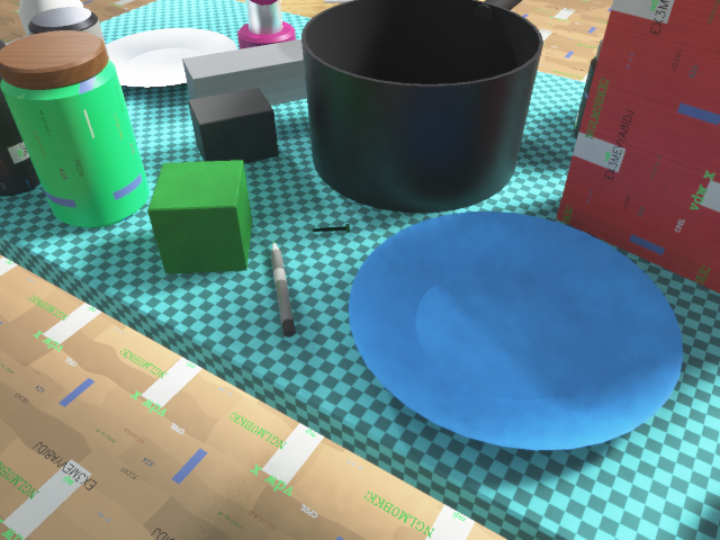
> Calculate the distance from the point at (71, 62) to the block at (201, 216).
A) 0.084 meters
B) 0.137 meters
B
> Work out how far the pen at (282, 293) is from the plate at (515, 330).
A) 0.094 meters
B) 0.163 meters
B
> depth of the pen at (282, 293)
A) 0.434 meters
B) 0.209 meters
A
> How far away does the point at (390, 423) sit from the point where this was shot?
A) 0.363 meters
B) 0.655 meters
C) 1.181 meters
D) 0.201 meters
A
> How far back from the lens is the point at (51, 488)?
A) 1.005 meters
B) 1.439 meters
A
> I want to know how far the plate at (515, 330) is from the camera.
A) 0.413 meters
B) 0.255 meters
A
> Does the gap between the lens and the block at (201, 216) exceed 0.2 meters?
A) Yes
B) No
A
